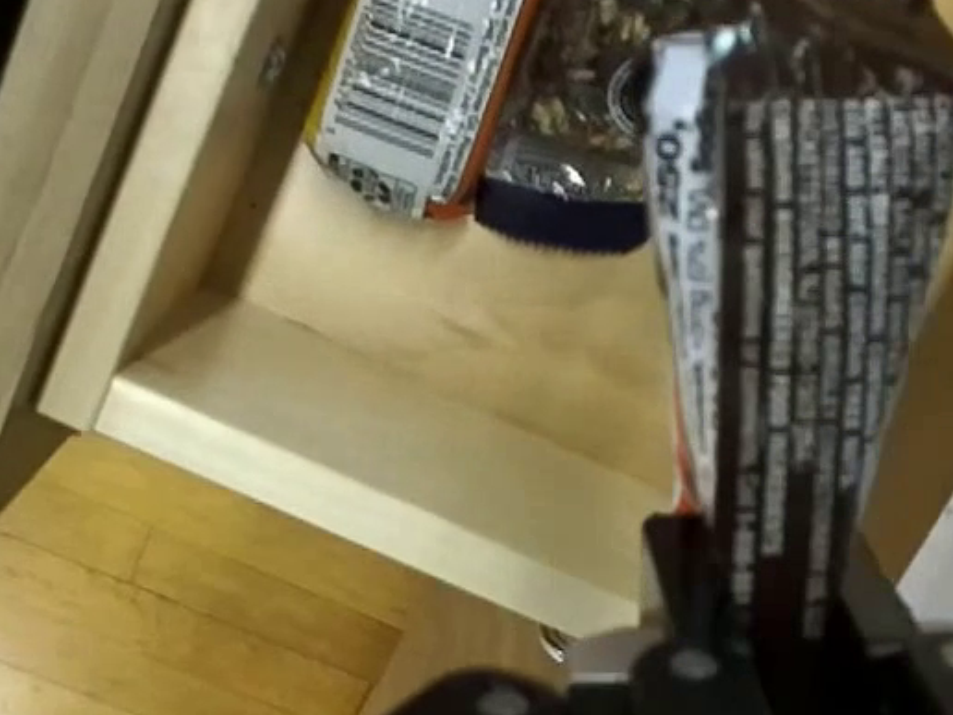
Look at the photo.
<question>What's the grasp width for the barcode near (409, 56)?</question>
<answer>About 0.026 m, judging by the image.</answer>
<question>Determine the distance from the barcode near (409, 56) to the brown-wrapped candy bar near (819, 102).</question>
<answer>About 0.206 m apart.</answer>
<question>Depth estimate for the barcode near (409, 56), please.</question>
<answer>Its depth is about 0.311 m.</answer>
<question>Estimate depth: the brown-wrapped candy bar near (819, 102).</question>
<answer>Looks like 0.121 m.</answer>
